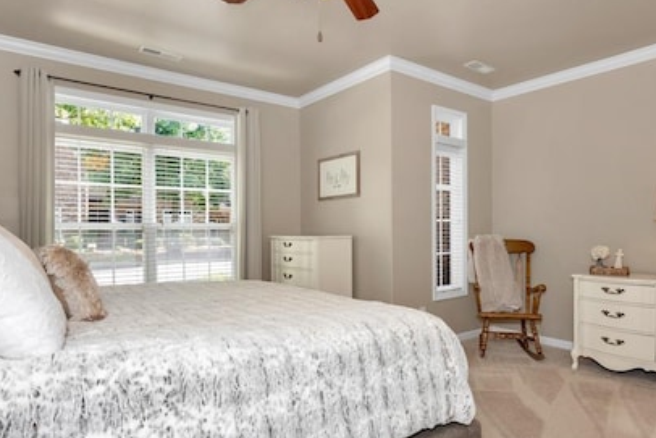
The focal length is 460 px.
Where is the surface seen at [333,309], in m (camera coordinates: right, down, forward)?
(0.03, 0.40, 2.01)

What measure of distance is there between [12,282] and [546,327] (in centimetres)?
440

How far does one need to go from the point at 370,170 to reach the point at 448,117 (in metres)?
1.05

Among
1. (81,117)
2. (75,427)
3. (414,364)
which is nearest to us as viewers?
(75,427)

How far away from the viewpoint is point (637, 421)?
101 inches

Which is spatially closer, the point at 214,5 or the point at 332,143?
the point at 214,5

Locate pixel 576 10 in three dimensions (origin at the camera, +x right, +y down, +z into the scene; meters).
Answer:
(1.71, -1.43, 3.07)

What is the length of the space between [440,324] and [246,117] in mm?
3373

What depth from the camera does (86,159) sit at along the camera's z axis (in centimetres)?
405

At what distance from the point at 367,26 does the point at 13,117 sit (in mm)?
2875

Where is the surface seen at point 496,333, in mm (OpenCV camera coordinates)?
(1555, 1053, 4062)

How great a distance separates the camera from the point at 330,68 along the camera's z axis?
432 cm

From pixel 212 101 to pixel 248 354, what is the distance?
372 cm

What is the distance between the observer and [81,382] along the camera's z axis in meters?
1.20

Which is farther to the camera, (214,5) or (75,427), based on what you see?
(214,5)

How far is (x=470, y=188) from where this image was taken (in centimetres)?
470

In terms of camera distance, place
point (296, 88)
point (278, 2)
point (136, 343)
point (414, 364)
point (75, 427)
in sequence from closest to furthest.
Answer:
point (75, 427)
point (136, 343)
point (414, 364)
point (278, 2)
point (296, 88)

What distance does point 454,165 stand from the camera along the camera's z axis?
4.68 m

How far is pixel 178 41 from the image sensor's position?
12.2 ft

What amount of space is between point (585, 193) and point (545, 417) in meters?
2.31

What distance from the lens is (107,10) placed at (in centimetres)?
324

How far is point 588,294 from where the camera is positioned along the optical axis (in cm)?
352

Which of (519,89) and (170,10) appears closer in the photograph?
(170,10)
